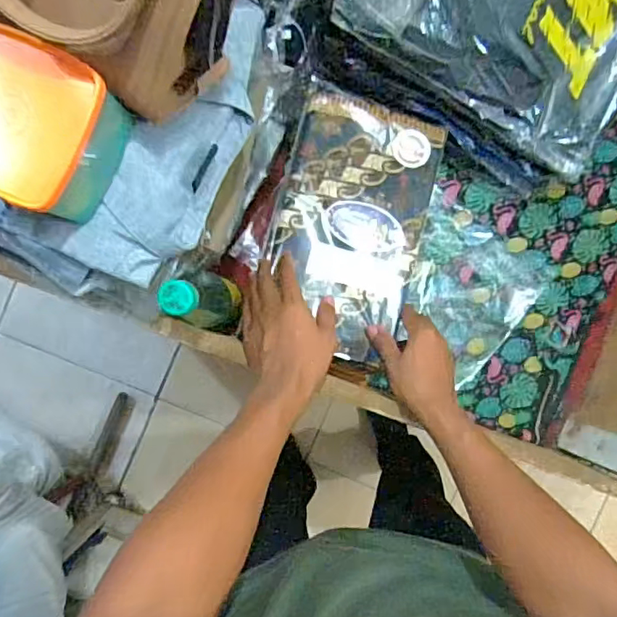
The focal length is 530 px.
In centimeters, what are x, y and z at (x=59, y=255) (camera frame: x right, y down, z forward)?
(-20.9, -4.1, 47.6)

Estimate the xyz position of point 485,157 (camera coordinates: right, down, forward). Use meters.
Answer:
(0.233, -0.193, 0.705)

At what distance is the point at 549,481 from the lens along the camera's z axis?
0.56 meters

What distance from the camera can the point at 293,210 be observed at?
0.64 m

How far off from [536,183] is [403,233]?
0.688 feet

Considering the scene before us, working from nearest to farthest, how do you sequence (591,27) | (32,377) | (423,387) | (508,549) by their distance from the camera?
(508,549) < (423,387) < (591,27) < (32,377)

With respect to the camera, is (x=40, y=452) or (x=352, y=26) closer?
(x=352, y=26)

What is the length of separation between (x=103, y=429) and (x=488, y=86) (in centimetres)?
109.8

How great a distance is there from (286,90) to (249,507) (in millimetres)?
501

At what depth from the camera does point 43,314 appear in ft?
4.31

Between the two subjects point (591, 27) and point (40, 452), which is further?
point (40, 452)

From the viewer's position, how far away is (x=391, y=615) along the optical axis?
1.040 ft

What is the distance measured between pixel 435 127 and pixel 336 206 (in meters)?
0.17

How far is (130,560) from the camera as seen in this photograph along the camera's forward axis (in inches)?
13.02

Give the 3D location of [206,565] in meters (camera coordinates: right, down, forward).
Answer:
(-0.069, 0.175, 0.347)

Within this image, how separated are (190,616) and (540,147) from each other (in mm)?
612

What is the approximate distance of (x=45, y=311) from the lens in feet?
4.32

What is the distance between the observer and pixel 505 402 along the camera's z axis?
717 mm

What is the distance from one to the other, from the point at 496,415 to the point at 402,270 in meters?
0.25

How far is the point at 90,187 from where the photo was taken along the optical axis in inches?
18.23

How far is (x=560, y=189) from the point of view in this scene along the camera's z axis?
742mm

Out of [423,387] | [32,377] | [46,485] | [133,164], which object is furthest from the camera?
[32,377]
